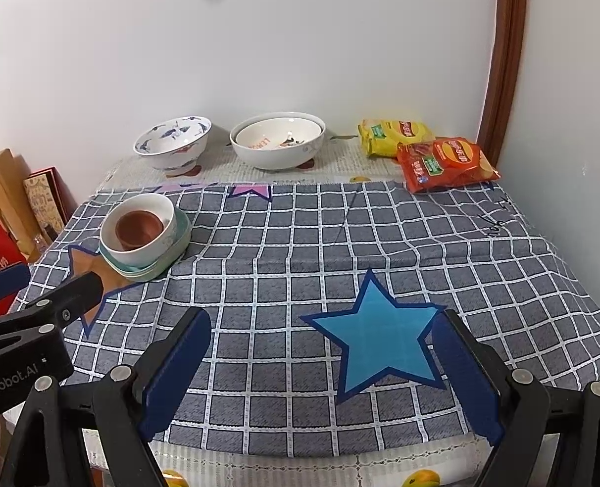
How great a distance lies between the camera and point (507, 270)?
373 mm

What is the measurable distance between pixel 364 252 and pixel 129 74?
0.685 meters

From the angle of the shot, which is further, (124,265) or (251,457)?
(124,265)

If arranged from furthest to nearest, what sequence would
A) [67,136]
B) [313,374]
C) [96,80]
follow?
[67,136] → [96,80] → [313,374]

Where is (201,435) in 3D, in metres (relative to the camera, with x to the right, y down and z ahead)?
(-0.103, 0.197, 0.256)

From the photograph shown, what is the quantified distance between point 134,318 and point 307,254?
26.1cm

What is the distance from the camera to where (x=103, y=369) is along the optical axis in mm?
305

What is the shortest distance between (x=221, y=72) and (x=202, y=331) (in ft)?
2.174

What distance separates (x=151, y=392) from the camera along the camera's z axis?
73 mm

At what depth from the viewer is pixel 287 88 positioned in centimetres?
63.5

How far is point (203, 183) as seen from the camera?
1.884ft

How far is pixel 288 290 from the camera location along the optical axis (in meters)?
0.389

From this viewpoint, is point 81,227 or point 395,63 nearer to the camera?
point 81,227

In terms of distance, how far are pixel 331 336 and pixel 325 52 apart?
0.580 metres

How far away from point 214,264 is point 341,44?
53.2cm

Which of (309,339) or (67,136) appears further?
(67,136)

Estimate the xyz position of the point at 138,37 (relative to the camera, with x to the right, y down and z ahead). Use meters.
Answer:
(-0.391, -0.473, 0.521)

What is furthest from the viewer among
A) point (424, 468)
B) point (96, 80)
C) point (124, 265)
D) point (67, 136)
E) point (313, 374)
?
point (67, 136)

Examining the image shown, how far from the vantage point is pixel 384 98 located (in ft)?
2.122

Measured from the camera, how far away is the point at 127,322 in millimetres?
357

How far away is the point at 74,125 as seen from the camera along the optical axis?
25.48 inches

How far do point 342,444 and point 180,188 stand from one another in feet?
1.653

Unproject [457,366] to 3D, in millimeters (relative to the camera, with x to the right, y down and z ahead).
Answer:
(54, 44, 91)
